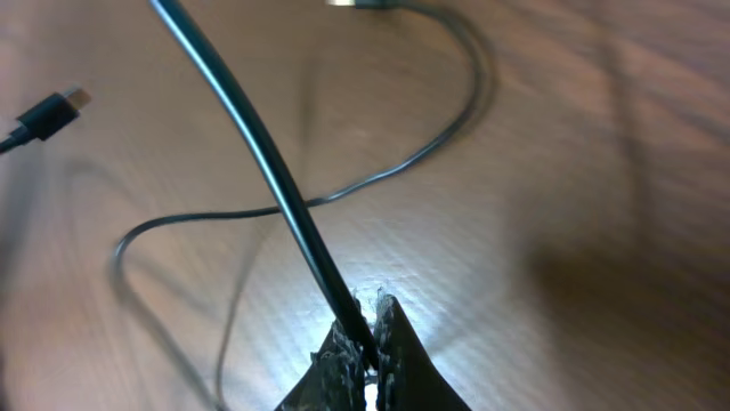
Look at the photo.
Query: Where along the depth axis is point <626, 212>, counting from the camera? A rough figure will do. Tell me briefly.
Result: About 13 centimetres.
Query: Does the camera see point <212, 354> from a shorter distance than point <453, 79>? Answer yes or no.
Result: no
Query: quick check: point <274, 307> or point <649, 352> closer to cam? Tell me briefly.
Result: Point <649, 352> is nearer the lens.
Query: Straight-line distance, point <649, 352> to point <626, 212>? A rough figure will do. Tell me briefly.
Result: I get 5 centimetres.
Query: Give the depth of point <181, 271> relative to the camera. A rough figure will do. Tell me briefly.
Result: 22 centimetres.
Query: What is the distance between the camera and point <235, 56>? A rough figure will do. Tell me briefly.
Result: Its depth is about 23 centimetres.
